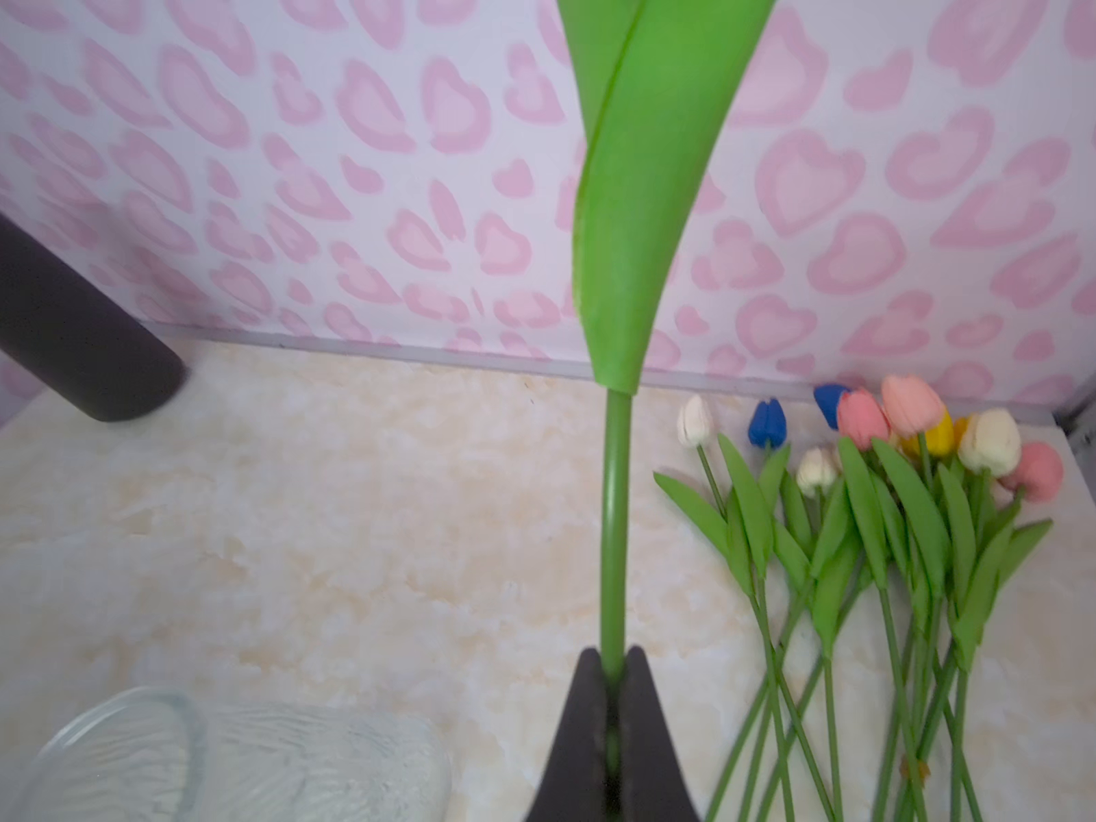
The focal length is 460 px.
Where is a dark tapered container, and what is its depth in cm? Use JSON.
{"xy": [111, 381], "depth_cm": 48.1}
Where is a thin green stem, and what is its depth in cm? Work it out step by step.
Pixel: (618, 401)
Opposite edges: (610, 692), (618, 392)
Span in pixels = √((618 - 610)² + (692 - 392)²) = 300 px
Real span ≈ 5.1 cm
Depth = focal length × real span / span in pixels = 460 × 5.1 / 300 = 7.8 cm
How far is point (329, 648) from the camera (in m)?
0.359
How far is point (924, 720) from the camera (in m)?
0.290
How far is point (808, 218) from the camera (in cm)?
35.9
